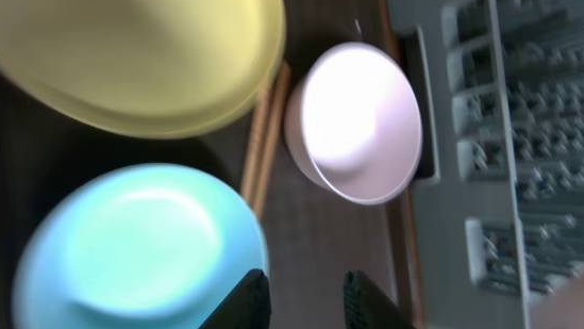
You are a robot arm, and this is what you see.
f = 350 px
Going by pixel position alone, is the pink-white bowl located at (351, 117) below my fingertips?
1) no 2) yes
1
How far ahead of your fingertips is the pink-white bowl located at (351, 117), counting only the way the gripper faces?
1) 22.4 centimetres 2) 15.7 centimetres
1
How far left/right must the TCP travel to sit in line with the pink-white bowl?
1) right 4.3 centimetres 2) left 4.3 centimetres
1
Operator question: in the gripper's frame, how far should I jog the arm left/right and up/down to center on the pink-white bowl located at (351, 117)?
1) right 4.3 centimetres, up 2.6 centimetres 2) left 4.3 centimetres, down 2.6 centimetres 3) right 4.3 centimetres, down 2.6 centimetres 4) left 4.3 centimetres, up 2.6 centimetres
3
